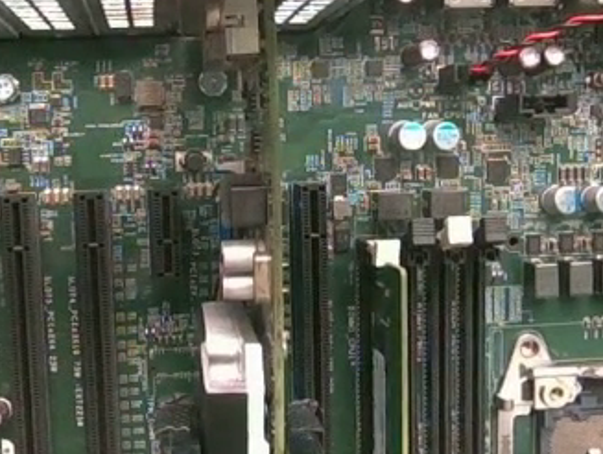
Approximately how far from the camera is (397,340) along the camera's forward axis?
207 millimetres

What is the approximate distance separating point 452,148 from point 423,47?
0.030m

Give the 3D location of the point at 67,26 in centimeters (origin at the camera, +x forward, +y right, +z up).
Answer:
(17.7, -5.9, 5.1)

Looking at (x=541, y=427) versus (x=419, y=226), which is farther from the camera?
(x=541, y=427)

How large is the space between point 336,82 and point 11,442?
140mm

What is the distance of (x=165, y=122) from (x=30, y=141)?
0.038 m

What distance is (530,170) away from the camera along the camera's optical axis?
0.740 ft

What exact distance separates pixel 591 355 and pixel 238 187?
13.9cm

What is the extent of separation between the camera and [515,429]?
232mm

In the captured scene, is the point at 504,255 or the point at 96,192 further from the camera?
the point at 504,255

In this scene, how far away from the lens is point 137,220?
0.204 metres

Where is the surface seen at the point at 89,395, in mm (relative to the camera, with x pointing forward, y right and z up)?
(206, -62, -49)

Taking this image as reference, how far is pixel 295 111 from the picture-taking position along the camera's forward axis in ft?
0.689

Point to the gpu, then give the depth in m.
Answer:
(233, 425), 0.134 m

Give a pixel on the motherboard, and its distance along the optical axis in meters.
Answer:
(74,111), 0.197 meters

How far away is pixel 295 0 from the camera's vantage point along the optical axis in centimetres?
16.4

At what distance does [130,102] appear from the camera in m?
0.200

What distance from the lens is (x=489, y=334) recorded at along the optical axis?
0.747 ft

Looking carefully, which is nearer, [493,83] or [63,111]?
[63,111]
